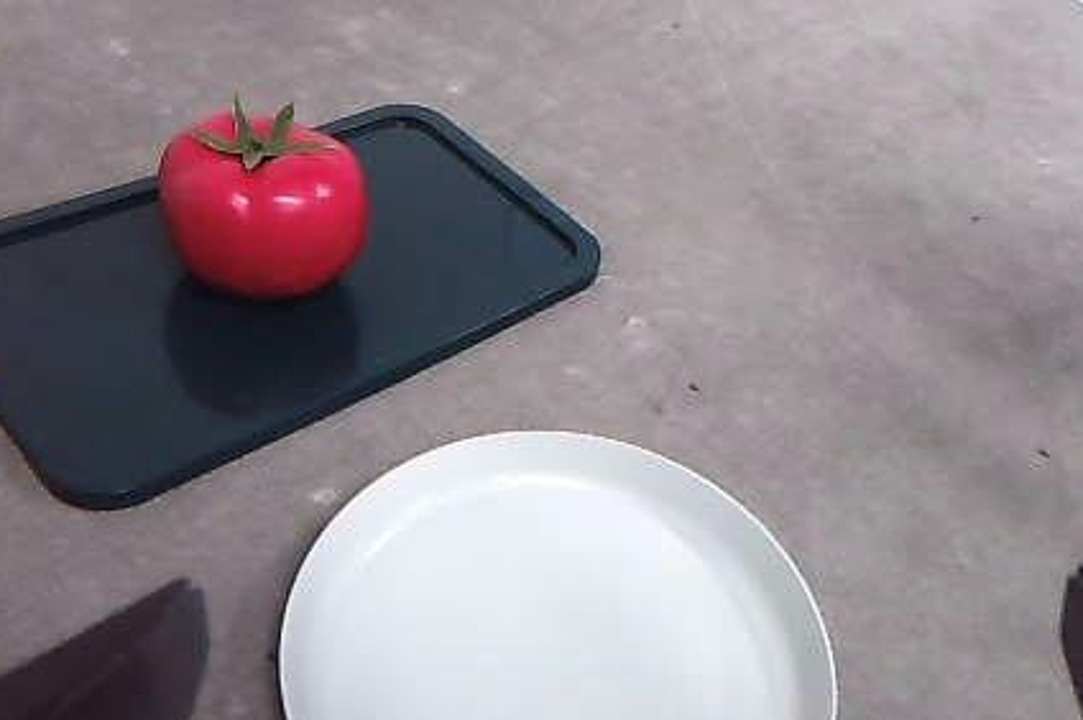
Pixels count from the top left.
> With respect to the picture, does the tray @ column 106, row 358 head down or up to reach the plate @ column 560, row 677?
down
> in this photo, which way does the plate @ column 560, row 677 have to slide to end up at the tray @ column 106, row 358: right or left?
left
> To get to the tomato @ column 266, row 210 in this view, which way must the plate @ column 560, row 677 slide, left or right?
left
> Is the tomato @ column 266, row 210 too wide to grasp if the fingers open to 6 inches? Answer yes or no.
No
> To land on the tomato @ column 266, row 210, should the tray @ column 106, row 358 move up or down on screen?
up
